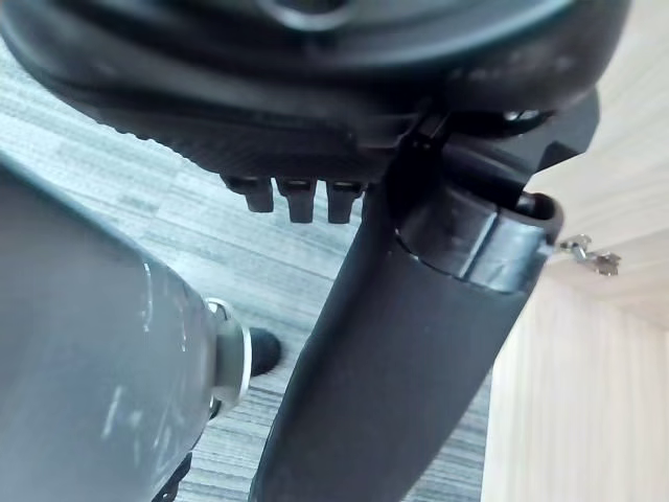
Question: closest to cam between the surface at 222,449 and the surface at 8,441?
Answer: The surface at 8,441

Question: What distance separates the surface at 135,322 from the camera, in centimetres? Round it.
Answer: About 9 cm

Question: Estimate the distance between the camera and the surface at 234,272. [centimetres] Round it.
Answer: About 47 cm

Question: Measure the surface at 512,354 to the surface at 222,449, straight line. [centimetres] Round it.
Answer: About 46 cm

Question: How far is the surface at 453,453 from where the picture was taken, in centimetres? Round it.
Answer: About 49 cm

Question: Can you tell how far the surface at 512,354 is from the camera, in centimetres? Round it.
Answer: About 52 cm

Question: Tell me the distance between the camera and the surface at 110,410. [centimetres] Round it.
Answer: About 9 cm

